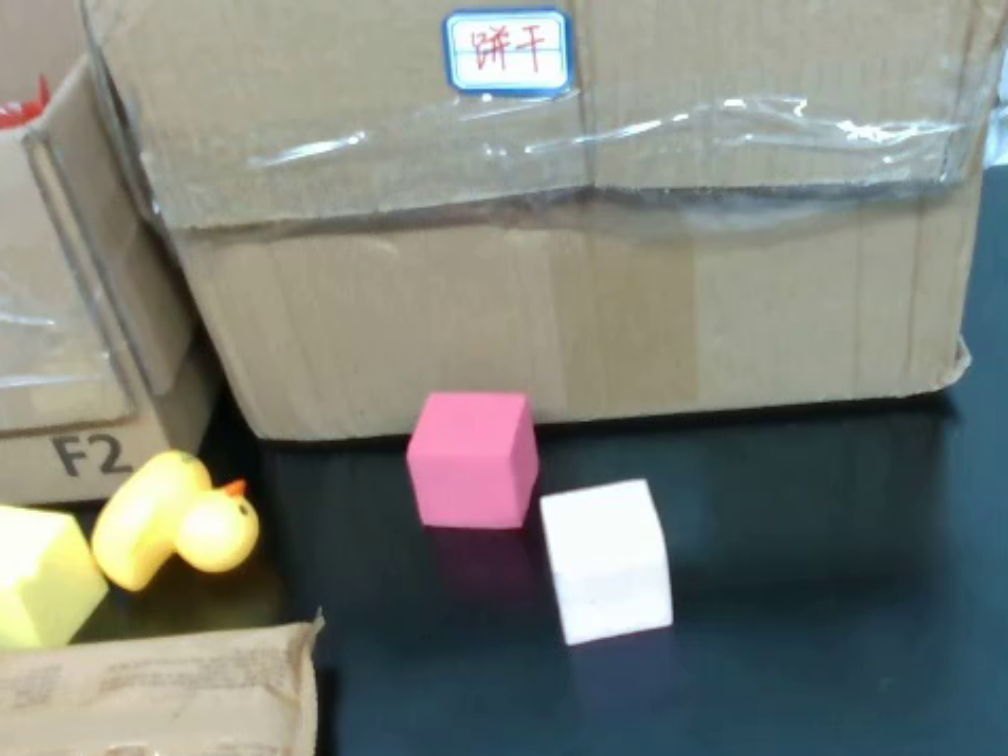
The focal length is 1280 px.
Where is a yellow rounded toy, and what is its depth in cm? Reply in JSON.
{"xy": [166, 513], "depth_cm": 46.0}
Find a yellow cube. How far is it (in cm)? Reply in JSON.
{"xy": [20, 583], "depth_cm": 42.6}
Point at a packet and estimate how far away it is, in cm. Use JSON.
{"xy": [212, 710], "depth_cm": 39.5}
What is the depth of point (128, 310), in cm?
45.5
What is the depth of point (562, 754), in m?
0.39
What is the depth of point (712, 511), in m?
0.47
